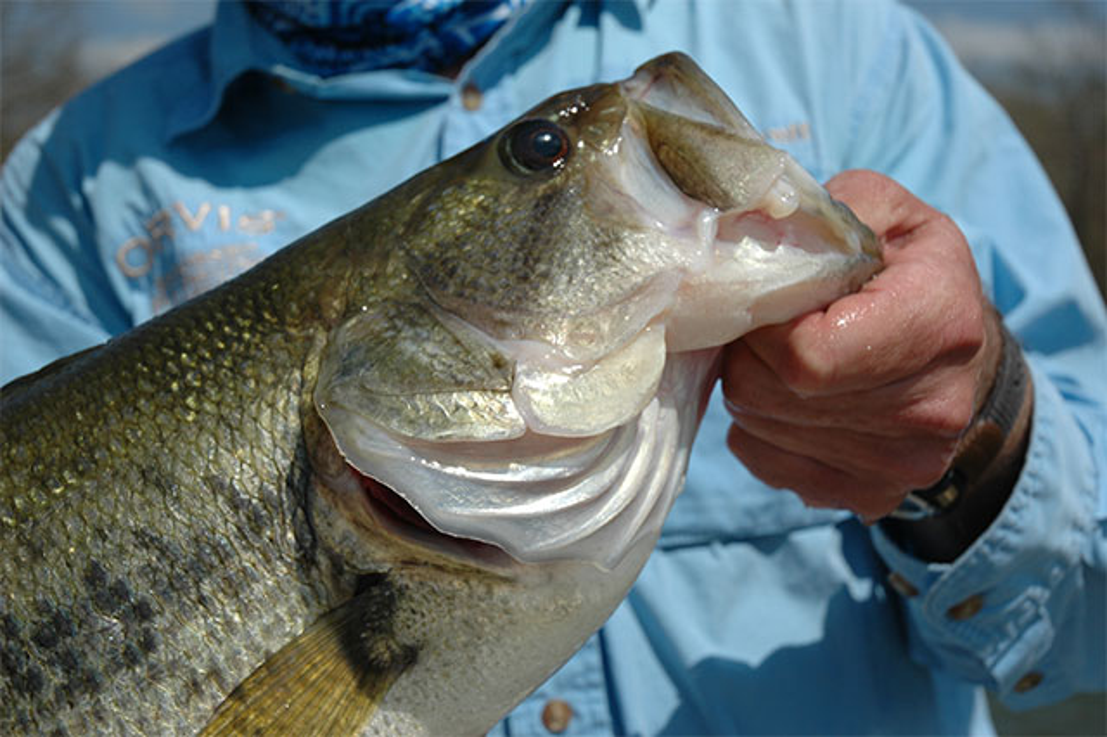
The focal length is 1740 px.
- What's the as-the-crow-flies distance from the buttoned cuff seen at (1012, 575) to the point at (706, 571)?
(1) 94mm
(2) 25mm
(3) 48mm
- 1
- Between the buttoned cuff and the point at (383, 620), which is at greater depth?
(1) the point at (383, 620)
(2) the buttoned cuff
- 2
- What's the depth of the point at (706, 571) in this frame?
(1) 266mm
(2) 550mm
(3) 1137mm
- 2
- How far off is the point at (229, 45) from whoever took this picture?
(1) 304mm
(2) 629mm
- 2
